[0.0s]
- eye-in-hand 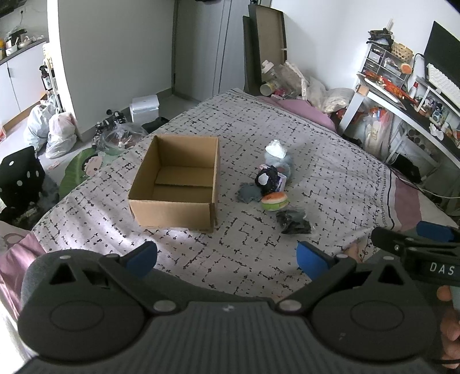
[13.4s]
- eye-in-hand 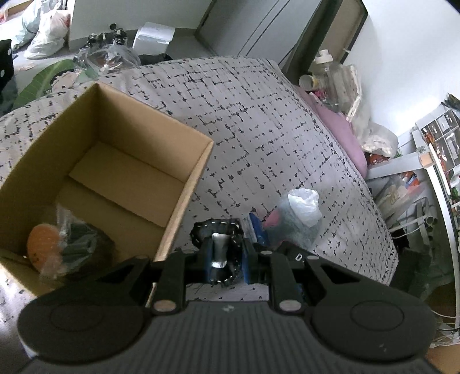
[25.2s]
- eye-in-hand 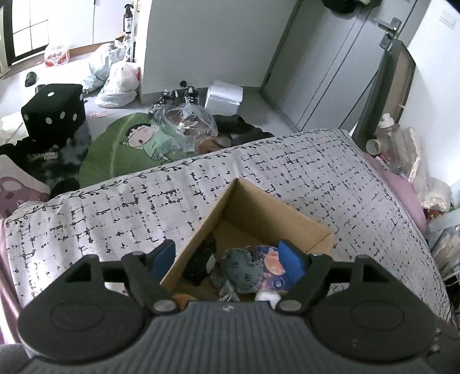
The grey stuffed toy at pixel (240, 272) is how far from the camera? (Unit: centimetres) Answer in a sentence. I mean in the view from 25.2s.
The grey stuffed toy at pixel (240, 272) sits 24.4 centimeters from the camera.

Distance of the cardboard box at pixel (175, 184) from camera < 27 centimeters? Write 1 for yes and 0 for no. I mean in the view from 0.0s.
0

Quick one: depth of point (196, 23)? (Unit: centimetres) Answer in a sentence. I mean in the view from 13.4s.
Relative to the camera, point (196, 23) sits at a depth of 111.7 centimeters.

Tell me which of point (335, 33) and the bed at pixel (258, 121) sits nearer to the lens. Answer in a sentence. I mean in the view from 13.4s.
The nearer to the camera, of point (335, 33) and the bed at pixel (258, 121), is the bed at pixel (258, 121).

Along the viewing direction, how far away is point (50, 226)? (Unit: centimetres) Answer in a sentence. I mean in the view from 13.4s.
From where the picture was taken, point (50, 226) is about 15.0 centimeters away.

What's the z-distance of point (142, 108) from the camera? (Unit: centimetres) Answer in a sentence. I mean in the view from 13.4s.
As far as I can tell, point (142, 108) is 18.8 centimeters from the camera.

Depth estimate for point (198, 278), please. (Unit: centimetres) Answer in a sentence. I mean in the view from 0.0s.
The distance between the lens and point (198, 278) is 33.6 centimeters.

